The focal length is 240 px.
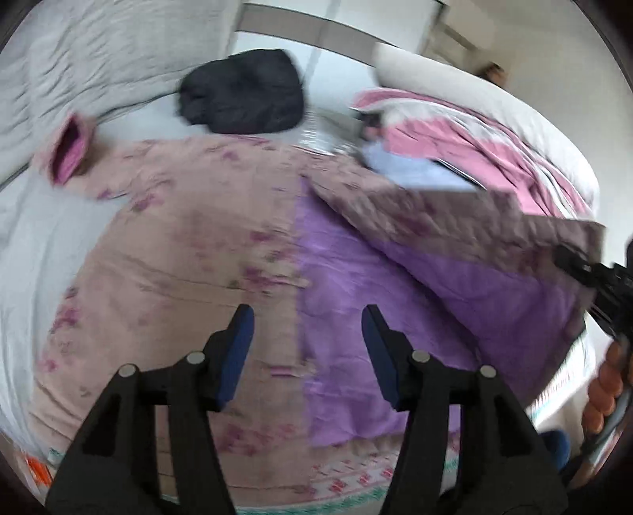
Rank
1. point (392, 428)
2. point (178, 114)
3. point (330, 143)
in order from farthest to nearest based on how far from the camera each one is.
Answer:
point (330, 143) → point (178, 114) → point (392, 428)

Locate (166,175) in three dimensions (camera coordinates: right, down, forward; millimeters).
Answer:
(-215, -114, 313)

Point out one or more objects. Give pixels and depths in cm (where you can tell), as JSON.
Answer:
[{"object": "large pink floral padded coat", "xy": [178, 245], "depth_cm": 24.0}, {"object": "pink cuff", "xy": [67, 150]}, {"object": "black garment", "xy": [241, 95], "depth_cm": 53.8}]

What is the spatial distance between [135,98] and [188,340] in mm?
758

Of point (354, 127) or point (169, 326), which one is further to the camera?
point (354, 127)

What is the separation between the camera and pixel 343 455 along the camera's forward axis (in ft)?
0.535

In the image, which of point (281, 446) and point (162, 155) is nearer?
point (281, 446)

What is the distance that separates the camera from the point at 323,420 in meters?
0.184

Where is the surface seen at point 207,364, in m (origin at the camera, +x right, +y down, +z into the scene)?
(-0.034, 0.039, 0.072)

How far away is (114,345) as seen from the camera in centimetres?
14.3

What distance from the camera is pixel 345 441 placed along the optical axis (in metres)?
0.173

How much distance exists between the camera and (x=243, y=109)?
549mm

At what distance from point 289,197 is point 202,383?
13.89 inches

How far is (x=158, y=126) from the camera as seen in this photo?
50.8 centimetres

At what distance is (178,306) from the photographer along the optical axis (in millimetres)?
199

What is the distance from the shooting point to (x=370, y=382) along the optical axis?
0.213 metres

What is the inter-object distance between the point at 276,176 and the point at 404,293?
0.987 ft

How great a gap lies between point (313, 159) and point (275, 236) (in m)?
0.328
